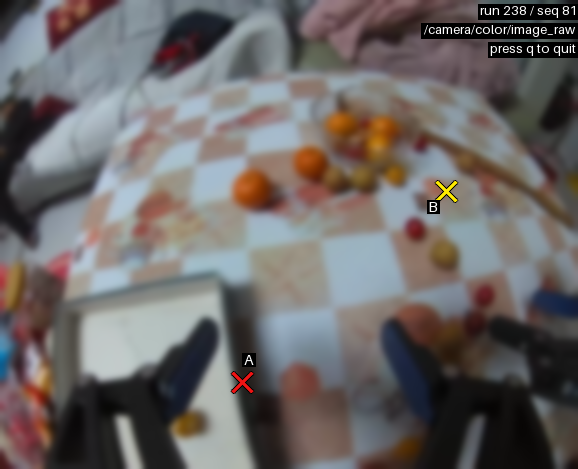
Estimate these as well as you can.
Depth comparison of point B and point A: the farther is point B.
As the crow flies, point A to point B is 28.5cm.
